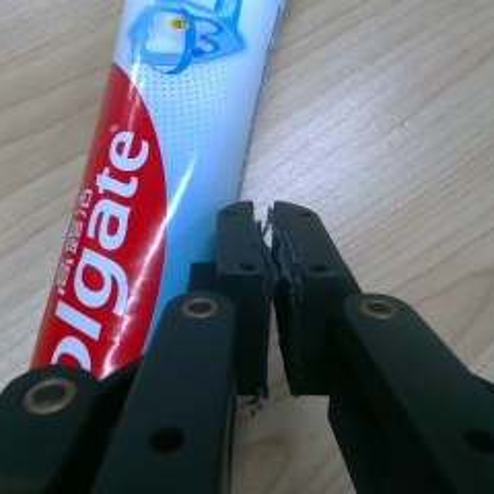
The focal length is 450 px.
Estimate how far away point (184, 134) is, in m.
0.111
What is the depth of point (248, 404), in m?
0.114
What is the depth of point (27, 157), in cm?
13.6
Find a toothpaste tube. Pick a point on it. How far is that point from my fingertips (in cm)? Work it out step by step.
Where the fingertips would meet: at (274, 255), depth ≈ 11.2 cm
Toothpaste tube: at (194, 46), depth ≈ 11.8 cm
Forward = object depth - fingertip depth = 11.8 - 11.2 = 0.6 cm
Right of the fingertips ≈ -2.1 cm
Down from the fingertips ≈ -5.5 cm
Straight-line distance = √(forward² + right² + down²) = √(0.6² + (-2.1)² + (-5.5)²) = 5.9 cm
